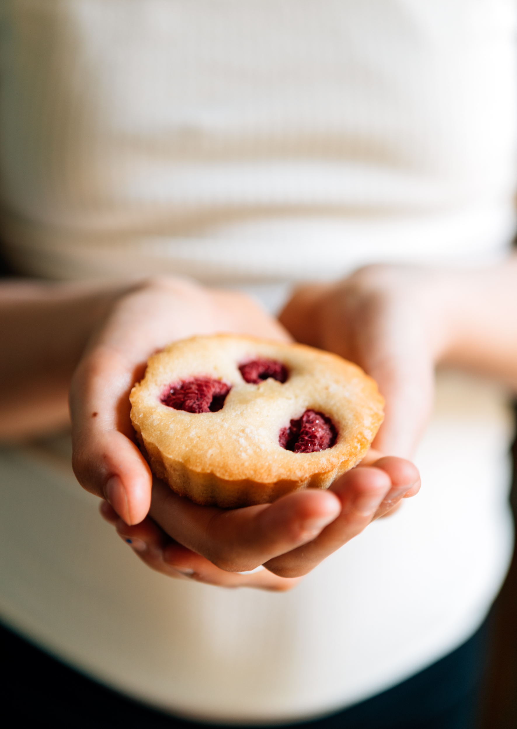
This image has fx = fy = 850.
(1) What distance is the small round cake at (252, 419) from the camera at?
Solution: Approximately 10.9 in
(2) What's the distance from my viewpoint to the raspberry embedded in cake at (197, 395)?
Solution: Approximately 11.4 in
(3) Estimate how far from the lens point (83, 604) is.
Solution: Approximately 14.8 in
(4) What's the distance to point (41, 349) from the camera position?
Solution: Approximately 13.5 in
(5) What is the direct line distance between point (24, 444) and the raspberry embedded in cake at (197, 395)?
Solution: Approximately 5.2 in
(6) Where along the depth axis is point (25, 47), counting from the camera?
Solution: Approximately 15.2 in
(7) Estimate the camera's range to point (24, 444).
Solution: Approximately 15.1 in
